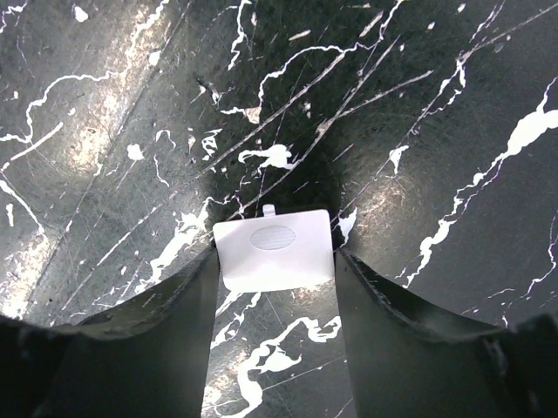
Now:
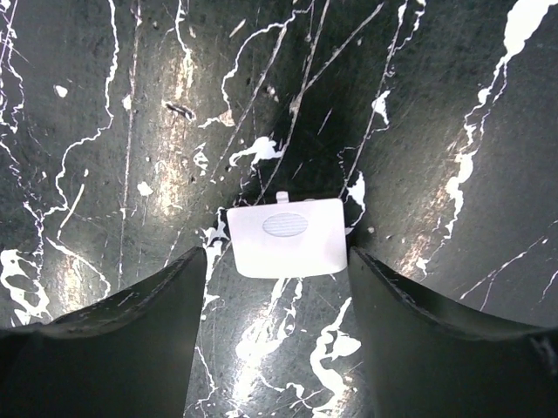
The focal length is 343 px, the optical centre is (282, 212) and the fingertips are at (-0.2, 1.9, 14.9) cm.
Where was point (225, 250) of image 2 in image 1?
[197, 241]
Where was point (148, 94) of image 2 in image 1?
[181, 59]
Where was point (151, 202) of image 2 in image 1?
[136, 168]
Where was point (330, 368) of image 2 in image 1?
[254, 380]
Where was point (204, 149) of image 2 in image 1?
[218, 135]
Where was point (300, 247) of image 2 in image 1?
[280, 261]
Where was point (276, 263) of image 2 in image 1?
[252, 274]
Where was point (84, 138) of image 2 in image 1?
[85, 75]
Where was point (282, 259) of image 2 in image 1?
[259, 271]
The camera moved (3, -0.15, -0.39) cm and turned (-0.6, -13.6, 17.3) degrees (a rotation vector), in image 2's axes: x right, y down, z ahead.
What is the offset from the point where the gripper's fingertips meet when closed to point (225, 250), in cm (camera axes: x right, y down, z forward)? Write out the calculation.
Same point in image 1: (197, 241)
Lens distortion: small
Without the rotation = (197, 241) rotated by (0.6, 13.6, -17.3) degrees = (290, 248)
Shift in x = 290 - 225 = 65 px
Pixels from centre = 290 - 282 = 8 px
Depth = (focal length * move right - pixels from centre * move ahead) / shift = (343 * 3 - 8 * (-0.39)) / 65 = (1029 - (-3.12)) / 65 = 1032.12 / 65 = 15.9 cm
Right of the camera = (x - centre x) * depth / focal length = (225 - 282) * 15.9 / 343 = -2.6 cm
Down from the camera = (y - centre y) * depth / focal length = (250 - 212) * 15.9 / 343 = 1.8 cm
Offset = (right, down, depth) - fingertips = (-2.6, 1.8, 15.9) - (-0.2, 1.9, 14.9) = (-2.4, -0.1, 1.0) cm
If I closed now, would that point be between the fingertips? maybe
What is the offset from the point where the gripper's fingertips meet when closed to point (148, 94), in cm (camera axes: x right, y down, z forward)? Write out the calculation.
Same point in image 1: (181, 59)
Lens distortion: small
Without the rotation = (181, 59) rotated by (0.6, 13.6, -17.3) degrees = (225, 86)
Shift in x = 225 - 148 = 77 px
Pixels from centre = 225 - 282 = -57 px
Depth = (focal length * move right - pixels from centre * move ahead) / shift = (343 * 3 - (-57) * (-0.39)) / 77 = (1029 - 22.23) / 77 = 1006.77 / 77 = 13.1 cm
Right of the camera = (x - centre x) * depth / focal length = (148 - 282) * 13.1 / 343 = -5.1 cm
Down from the camera = (y - centre y) * depth / focal length = (94 - 212) * 13.1 / 343 = -4.5 cm
Offset = (right, down, depth) - fingertips = (-5.1, -4.5, 13.1) - (-0.2, 1.9, 14.9) = (-4.9, -6.4, -1.8) cm
If I closed now, would that point be between the fingertips? no
